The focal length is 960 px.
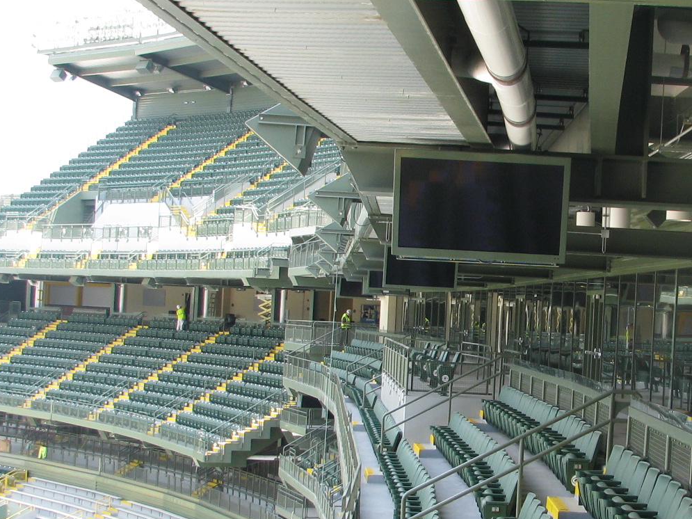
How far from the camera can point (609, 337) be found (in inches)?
707

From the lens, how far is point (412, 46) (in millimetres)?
4484

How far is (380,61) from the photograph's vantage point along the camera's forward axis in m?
4.95

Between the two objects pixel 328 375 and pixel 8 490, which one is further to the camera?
pixel 8 490

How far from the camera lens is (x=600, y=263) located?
15054mm

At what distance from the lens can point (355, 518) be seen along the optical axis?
9.19 m

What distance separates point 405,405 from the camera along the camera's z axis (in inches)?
616

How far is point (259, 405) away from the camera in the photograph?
26446 mm

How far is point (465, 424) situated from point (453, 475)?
8.46 feet

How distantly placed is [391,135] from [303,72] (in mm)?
1646

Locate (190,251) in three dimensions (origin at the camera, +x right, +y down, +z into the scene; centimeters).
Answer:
(-507, -22, 3269)

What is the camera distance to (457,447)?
1294 cm

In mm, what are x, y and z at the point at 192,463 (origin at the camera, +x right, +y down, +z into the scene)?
(-4903, 6614, 31384)

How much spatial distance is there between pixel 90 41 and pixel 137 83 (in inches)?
175

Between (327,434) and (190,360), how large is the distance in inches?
560

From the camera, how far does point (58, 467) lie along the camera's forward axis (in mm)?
30027

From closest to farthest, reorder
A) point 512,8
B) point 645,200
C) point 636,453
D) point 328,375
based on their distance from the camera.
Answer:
point 512,8
point 645,200
point 636,453
point 328,375

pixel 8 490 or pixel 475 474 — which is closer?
pixel 475 474

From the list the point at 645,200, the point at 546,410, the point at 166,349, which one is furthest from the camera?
the point at 166,349

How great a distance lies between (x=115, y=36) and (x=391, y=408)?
3346 cm

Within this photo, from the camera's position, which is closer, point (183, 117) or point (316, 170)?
point (316, 170)

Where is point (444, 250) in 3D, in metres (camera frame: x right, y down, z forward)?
(0.69, -0.06, 6.69)

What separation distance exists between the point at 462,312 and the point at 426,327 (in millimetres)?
3086
